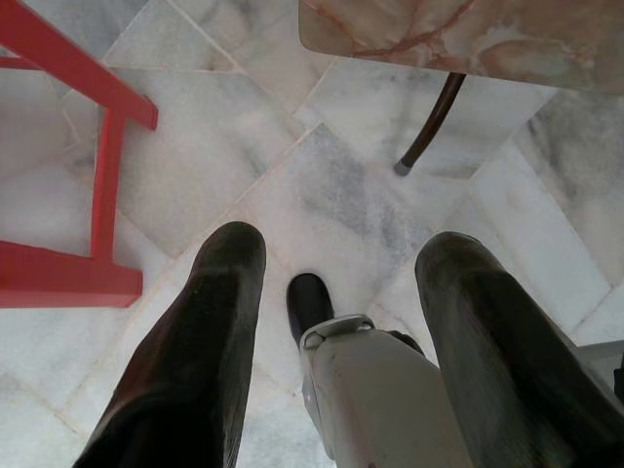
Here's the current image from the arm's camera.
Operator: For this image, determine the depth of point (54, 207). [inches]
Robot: 25.0
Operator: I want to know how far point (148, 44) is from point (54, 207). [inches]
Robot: 12.3
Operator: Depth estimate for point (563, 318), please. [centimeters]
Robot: 69.4
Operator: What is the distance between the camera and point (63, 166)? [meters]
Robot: 0.638
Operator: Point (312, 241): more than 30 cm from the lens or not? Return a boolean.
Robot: True
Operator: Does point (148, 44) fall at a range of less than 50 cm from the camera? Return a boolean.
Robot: False
